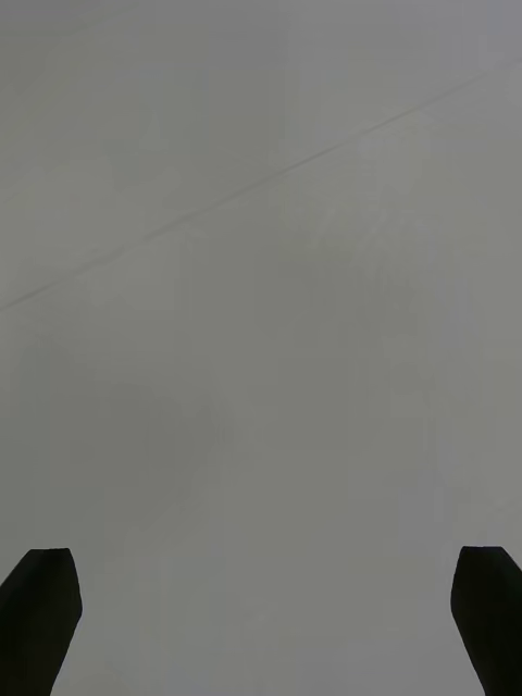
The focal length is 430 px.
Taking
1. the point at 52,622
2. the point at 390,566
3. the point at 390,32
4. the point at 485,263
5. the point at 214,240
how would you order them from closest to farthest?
the point at 52,622 < the point at 390,566 < the point at 485,263 < the point at 214,240 < the point at 390,32

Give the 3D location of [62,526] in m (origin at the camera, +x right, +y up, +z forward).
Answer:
(-0.112, -0.103, 0.246)

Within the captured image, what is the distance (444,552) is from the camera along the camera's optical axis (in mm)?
214

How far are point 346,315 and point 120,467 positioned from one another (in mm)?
161

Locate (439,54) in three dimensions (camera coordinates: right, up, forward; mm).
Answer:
(130, 209, 299)

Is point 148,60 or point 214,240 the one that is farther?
point 148,60

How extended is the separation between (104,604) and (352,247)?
0.823 feet

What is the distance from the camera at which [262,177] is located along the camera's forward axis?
0.291 metres

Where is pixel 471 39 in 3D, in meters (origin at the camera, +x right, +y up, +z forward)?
(0.153, 0.219, 0.299)

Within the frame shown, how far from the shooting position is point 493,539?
21.2 centimetres

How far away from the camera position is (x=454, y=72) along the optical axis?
0.293 meters

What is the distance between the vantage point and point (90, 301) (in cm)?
28.4

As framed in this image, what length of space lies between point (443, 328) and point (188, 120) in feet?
0.768

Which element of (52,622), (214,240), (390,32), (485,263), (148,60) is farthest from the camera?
(148,60)

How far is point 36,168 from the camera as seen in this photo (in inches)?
12.75

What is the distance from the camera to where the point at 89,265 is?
0.292m

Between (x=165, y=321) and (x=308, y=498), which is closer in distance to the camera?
(x=308, y=498)

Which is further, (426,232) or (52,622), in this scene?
(426,232)

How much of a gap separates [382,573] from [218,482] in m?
0.097

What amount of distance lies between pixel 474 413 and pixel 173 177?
0.247 meters

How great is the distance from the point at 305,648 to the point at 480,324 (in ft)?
0.644

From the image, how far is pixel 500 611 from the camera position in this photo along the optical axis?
0.251ft

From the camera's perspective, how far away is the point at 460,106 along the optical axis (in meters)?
0.285
